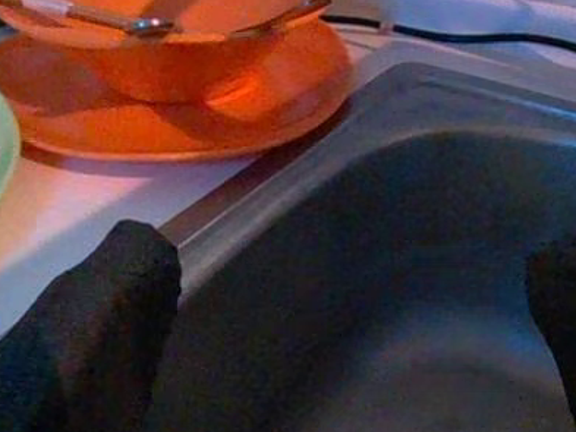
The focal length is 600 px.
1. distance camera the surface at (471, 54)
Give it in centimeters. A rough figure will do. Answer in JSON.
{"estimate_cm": 41}
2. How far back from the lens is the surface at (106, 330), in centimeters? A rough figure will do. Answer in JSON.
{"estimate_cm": 7}
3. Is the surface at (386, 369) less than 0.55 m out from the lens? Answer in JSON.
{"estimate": true}
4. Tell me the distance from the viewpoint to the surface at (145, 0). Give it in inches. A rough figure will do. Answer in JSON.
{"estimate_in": 16}
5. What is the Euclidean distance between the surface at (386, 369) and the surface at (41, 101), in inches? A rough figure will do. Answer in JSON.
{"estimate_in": 11}
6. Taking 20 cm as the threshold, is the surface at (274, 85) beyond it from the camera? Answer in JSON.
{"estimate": true}
